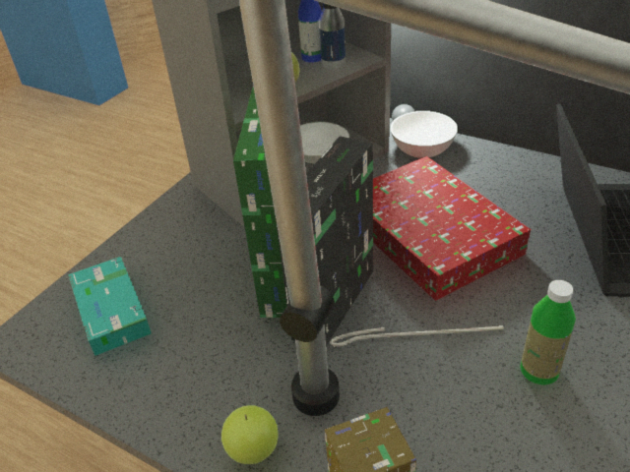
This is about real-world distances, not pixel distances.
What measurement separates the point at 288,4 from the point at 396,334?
728mm

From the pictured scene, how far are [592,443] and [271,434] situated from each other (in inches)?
17.00

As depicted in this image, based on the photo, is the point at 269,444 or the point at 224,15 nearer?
the point at 269,444

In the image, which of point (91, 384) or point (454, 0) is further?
point (91, 384)

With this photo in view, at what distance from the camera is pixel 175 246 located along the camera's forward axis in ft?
4.035

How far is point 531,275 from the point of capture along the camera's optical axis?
3.637ft

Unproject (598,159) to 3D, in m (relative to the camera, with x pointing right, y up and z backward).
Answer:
(0.607, 0.163, -1.361)

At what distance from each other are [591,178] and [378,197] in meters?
0.380

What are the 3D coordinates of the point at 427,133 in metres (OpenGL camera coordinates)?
(0.258, 0.236, -1.460)

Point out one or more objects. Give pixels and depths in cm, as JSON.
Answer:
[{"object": "box", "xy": [108, 306], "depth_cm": 106.1}, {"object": "bottle", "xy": [332, 37], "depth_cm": 122.7}, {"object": "bowl", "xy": [423, 133], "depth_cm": 146.2}]

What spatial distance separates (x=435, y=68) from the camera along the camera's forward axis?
4.703 feet

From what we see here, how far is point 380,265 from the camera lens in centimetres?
115.2

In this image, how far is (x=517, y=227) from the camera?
1.118 meters

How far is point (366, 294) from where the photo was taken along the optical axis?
1099 millimetres

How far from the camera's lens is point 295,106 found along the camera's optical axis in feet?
2.069

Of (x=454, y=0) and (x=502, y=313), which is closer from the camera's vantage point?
(x=454, y=0)

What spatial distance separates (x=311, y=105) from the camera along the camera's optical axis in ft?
4.905

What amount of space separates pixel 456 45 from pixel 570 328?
2.442ft
